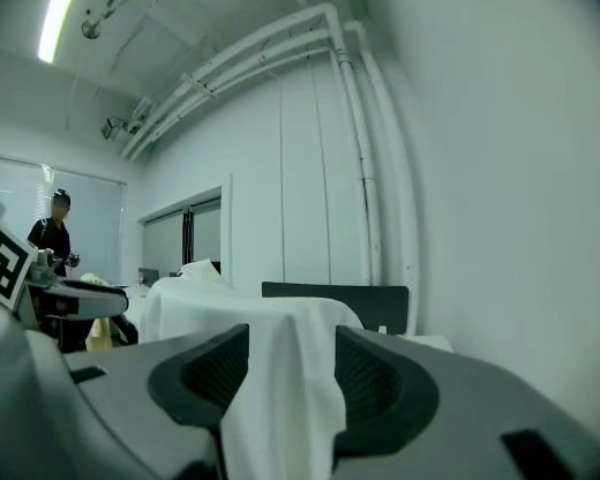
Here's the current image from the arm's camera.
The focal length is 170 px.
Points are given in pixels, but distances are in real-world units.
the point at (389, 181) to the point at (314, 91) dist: 92.0 centimeters
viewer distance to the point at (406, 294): 72.5 centimeters
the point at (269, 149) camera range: 122.5 centimeters
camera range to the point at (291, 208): 112.7 centimeters
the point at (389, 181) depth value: 90.7 centimeters
